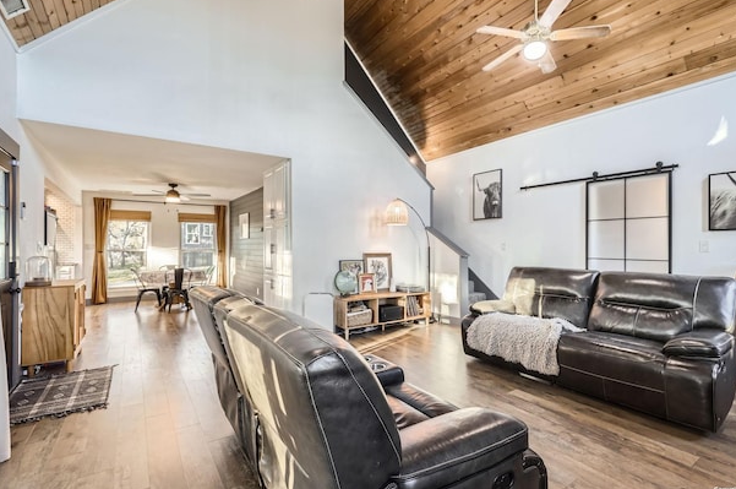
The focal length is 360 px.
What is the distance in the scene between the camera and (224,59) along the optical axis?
4.29 metres

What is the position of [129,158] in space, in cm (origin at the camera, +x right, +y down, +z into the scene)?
(-312, -112, 475)

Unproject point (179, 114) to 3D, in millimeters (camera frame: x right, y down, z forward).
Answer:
(-2085, -1439, 4010)

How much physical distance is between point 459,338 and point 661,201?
291cm

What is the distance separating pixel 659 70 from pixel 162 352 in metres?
6.39

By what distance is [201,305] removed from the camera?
2058 mm

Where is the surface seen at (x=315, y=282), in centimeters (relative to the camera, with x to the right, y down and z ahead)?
(-72, 52, 494)

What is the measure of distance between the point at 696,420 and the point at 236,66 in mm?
5366

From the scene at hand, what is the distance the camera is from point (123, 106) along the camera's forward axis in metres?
3.73

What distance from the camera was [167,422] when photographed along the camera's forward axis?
8.36 feet

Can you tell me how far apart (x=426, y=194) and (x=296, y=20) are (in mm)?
3225

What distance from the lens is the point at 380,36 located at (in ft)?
17.8

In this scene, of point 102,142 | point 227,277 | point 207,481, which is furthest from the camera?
point 227,277

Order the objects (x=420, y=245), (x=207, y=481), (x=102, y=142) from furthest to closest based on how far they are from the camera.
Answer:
1. (x=420, y=245)
2. (x=102, y=142)
3. (x=207, y=481)

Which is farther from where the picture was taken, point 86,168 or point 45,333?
point 86,168

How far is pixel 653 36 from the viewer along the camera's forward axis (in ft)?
11.8

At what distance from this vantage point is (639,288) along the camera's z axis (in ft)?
9.79

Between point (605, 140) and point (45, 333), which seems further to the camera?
point (605, 140)

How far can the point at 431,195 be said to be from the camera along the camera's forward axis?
627 cm

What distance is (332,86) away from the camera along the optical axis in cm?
512

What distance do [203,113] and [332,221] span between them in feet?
6.72

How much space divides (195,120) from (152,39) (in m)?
0.89

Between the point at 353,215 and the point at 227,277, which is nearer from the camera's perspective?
the point at 353,215
